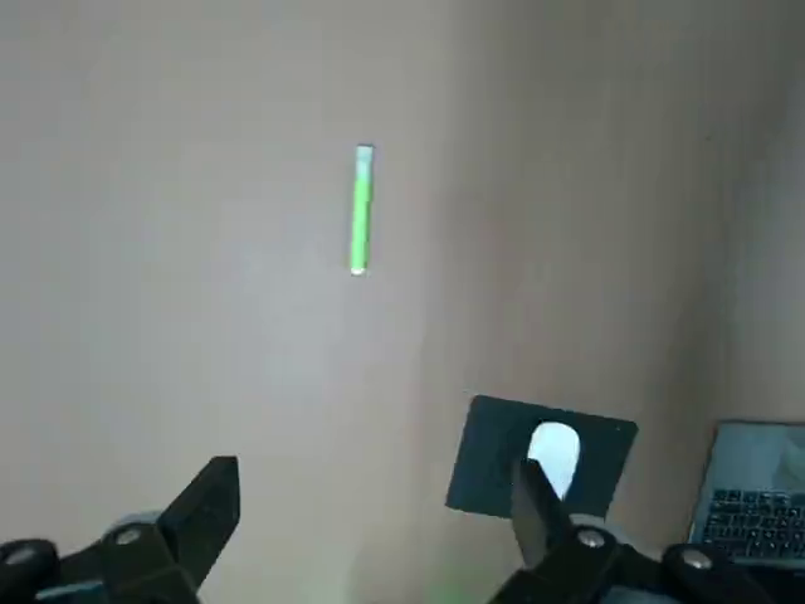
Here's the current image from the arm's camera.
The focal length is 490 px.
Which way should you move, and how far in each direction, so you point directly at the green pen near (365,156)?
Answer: left 3.9 cm, then up 16.2 cm
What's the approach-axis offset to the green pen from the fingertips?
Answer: 37.1 cm
